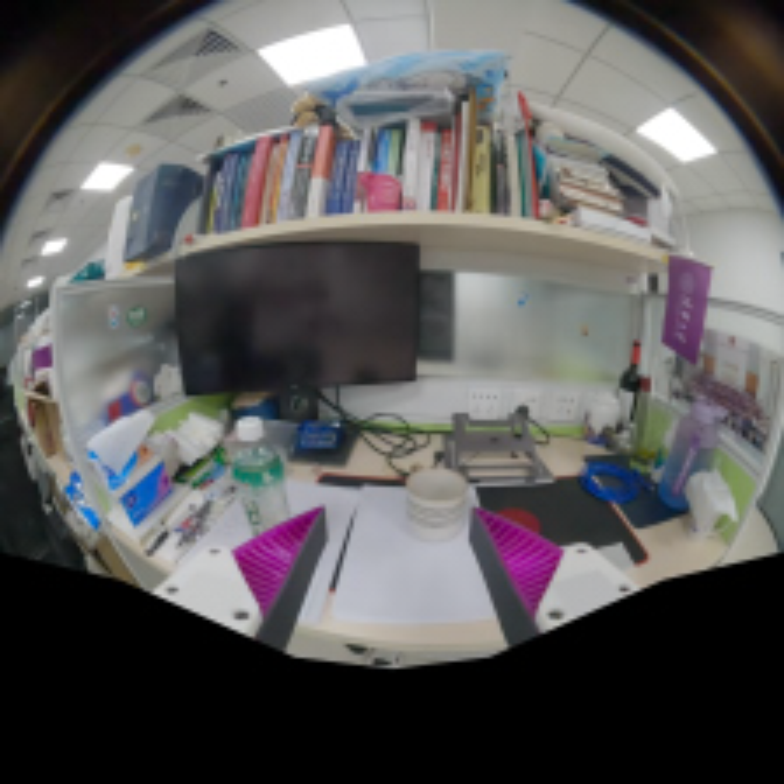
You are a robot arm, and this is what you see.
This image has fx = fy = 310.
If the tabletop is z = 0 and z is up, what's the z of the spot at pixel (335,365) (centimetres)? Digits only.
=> 19.4
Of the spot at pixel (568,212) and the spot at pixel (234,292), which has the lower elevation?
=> spot at pixel (234,292)
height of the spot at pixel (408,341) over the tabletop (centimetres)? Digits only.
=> 24.4
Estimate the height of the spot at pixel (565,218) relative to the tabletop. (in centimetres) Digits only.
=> 50.8
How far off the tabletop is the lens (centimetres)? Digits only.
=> 33.7
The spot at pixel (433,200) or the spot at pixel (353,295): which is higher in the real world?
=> spot at pixel (433,200)
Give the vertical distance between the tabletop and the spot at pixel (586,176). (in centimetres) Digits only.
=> 62.3
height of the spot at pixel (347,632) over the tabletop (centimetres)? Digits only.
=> 0.0
